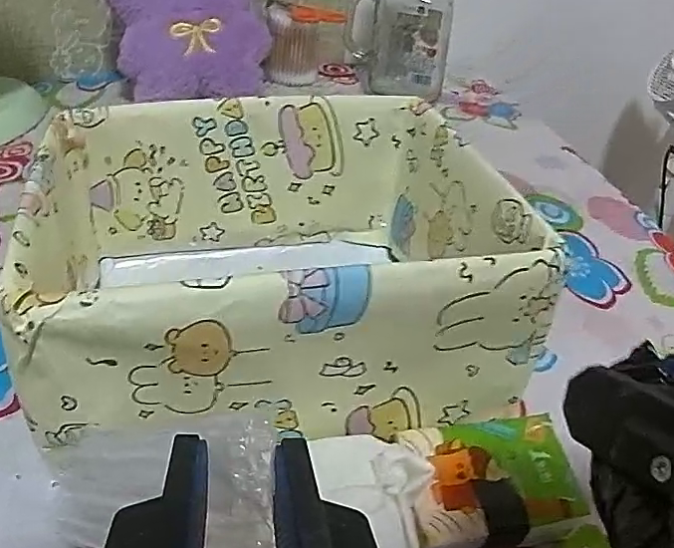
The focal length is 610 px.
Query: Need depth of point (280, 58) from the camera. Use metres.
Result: That's 0.584 metres.
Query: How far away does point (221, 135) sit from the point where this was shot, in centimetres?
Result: The camera is 30.0 centimetres from point (221, 135).
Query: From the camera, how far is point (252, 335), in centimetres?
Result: Point (252, 335) sits about 18.3 centimetres away.
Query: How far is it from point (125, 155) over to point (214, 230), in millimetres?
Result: 64 millimetres
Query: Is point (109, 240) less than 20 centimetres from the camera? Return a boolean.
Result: False
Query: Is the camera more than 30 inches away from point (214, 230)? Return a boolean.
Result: False
